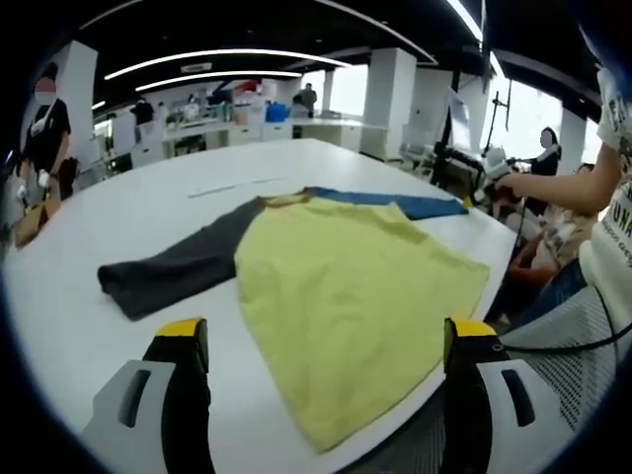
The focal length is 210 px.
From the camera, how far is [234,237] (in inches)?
12.87

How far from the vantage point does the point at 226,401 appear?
13.1cm

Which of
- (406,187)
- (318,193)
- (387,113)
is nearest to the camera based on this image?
(318,193)

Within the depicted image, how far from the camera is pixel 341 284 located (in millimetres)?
269

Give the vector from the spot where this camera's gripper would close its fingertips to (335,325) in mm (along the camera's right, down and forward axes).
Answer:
(14, 50, 93)

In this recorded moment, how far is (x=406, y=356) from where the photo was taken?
0.598ft

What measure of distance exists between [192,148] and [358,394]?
16.639 ft

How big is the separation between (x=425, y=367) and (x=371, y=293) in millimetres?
118

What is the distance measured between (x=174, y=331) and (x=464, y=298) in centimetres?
33.1

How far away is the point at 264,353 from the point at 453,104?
0.974 meters

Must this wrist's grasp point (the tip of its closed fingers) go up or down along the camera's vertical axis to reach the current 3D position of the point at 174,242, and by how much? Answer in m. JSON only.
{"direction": "up", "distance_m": 0.036}

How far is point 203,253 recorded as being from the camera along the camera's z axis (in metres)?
0.283

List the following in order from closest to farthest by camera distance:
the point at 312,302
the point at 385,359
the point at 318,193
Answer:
1. the point at 385,359
2. the point at 312,302
3. the point at 318,193

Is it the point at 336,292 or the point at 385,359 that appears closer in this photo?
the point at 385,359

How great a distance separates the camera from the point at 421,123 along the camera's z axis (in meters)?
3.643

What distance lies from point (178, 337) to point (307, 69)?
684.5 centimetres

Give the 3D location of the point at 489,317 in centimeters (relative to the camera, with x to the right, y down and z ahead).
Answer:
(25.5, 12.9, 23.1)

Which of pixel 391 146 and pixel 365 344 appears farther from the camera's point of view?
pixel 391 146

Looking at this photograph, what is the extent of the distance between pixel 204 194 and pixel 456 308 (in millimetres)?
573

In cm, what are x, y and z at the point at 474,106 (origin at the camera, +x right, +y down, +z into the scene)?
(293.0, -250.6, 272.1)

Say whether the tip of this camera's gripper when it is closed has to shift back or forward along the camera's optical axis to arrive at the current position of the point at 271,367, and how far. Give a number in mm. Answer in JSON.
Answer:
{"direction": "forward", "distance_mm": 47}

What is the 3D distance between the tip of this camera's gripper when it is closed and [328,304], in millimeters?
122

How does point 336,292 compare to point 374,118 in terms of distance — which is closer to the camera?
point 336,292

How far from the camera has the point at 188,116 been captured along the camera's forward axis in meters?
3.873

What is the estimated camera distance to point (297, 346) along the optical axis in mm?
194

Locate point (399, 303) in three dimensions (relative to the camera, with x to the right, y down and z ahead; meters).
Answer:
(0.095, 0.088, 0.245)

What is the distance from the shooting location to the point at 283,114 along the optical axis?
89.50 inches
